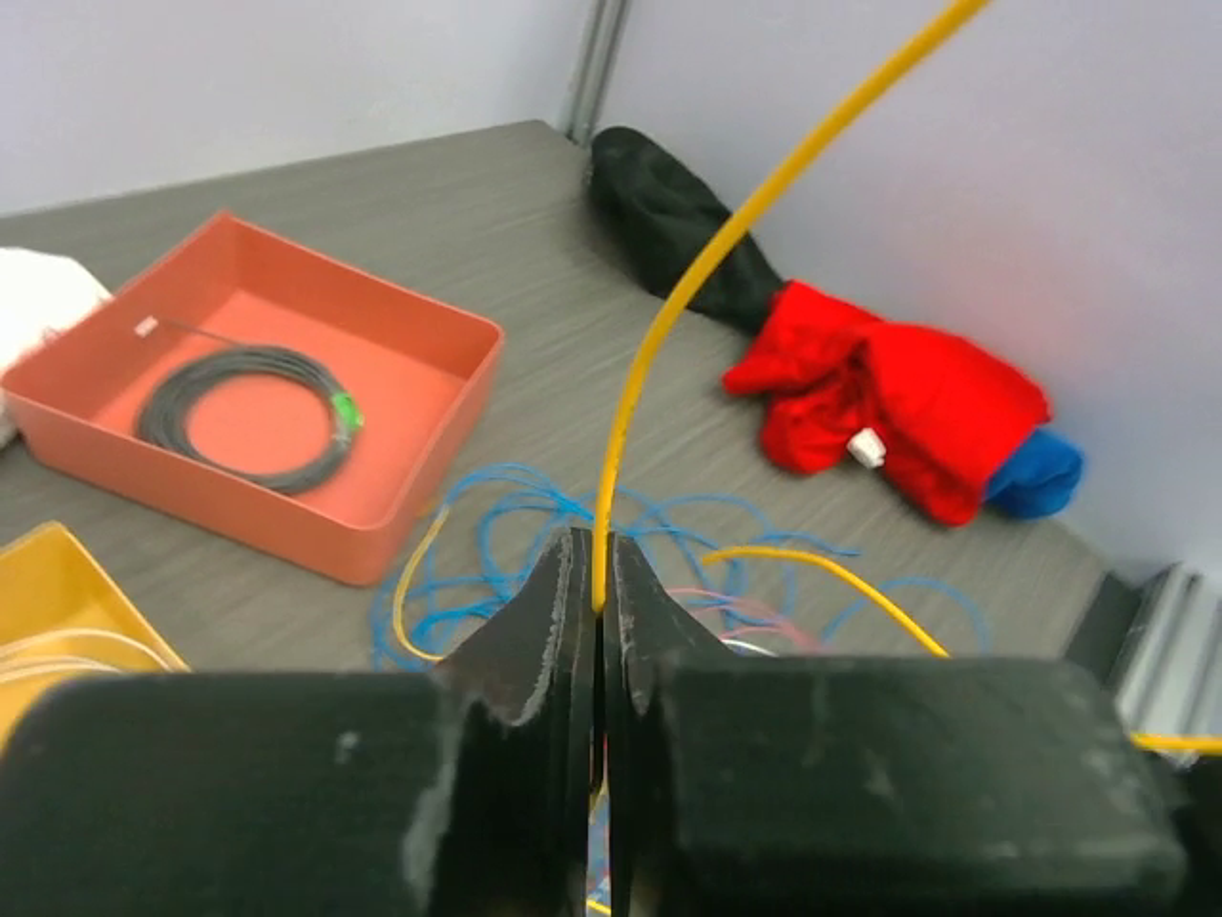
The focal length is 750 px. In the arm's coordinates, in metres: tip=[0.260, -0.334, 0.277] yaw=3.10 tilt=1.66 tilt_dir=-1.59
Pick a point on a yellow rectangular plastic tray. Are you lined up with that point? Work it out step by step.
Yellow rectangular plastic tray: pixel (52, 587)
Spot straight below the gripper: (448, 904)
Offset right in the picture ≈ -0.194 m
Offset up in the picture ≈ 0.104 m
Picture right, in the arm's axes = (cos(yaw), sin(yaw)) = (cos(3.10), sin(3.10)) = (-0.999, 0.042)
Picture up, in the arm's axes = (-sin(yaw), cos(yaw)) = (-0.042, -0.999)
Move = offset right × picture right + offset up × picture up = -0.194 × (-0.999, 0.042) + 0.104 × (-0.042, -0.999) = (0.189, -0.112) m
Target = tip + move = (0.260, -0.334) + (0.189, -0.112) = (0.449, -0.446) m
Distance to move = √(0.189² + (-0.112)²) = 0.220 m
Lined up (within 0.02 m)? 0.220 ≥ 0.02, so no
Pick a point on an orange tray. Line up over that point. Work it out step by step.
Orange tray: pixel (413, 358)
Spot straight below the gripper: (448, 904)
Offset right in the picture ≈ -0.073 m
Offset up in the picture ≈ 0.328 m
Picture right, in the arm's axes = (cos(yaw), sin(yaw)) = (cos(3.10), sin(3.10)) = (-0.999, 0.042)
Picture up, in the arm's axes = (-sin(yaw), cos(yaw)) = (-0.042, -0.999)
Move = offset right × picture right + offset up × picture up = -0.073 × (-0.999, 0.042) + 0.328 × (-0.042, -0.999) = (0.059, -0.331) m
Target = tip + move = (0.260, -0.334) + (0.059, -0.331) = (0.319, -0.665) m
Distance to move = √(0.059² + (-0.331)²) = 0.336 m
Lined up to begin with (within 0.02 m)? 0.336 ≥ 0.02, so no
